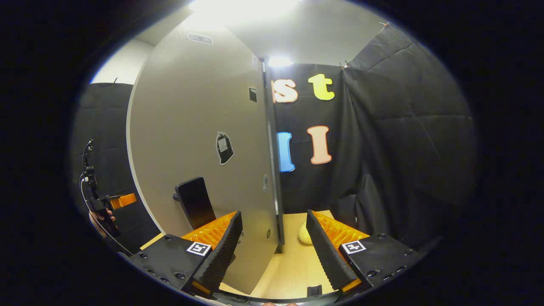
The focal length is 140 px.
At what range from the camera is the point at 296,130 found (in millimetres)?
941

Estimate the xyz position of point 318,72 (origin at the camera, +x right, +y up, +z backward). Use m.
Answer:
(0.390, 0.823, -0.914)

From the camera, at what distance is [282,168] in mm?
925

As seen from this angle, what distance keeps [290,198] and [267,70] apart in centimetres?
92.9

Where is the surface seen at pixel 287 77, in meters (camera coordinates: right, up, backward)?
(0.116, 0.703, -0.902)

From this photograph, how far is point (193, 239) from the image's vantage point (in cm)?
7.4

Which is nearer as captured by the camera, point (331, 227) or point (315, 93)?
point (331, 227)

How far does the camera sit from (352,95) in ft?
2.810

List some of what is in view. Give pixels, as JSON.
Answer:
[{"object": "black handle", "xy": [194, 202]}, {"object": "door", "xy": [199, 127]}]

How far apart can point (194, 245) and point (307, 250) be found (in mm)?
679

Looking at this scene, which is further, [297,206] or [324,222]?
[297,206]

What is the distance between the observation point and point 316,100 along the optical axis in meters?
0.937

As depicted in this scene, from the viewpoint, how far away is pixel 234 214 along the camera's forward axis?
0.451 feet

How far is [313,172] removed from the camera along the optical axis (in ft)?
3.233

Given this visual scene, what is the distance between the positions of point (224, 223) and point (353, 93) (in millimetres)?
1173

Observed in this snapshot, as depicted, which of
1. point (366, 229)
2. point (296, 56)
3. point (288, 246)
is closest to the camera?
point (288, 246)

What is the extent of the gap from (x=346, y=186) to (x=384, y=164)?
0.415 m

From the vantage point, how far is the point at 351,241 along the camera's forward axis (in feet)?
0.233
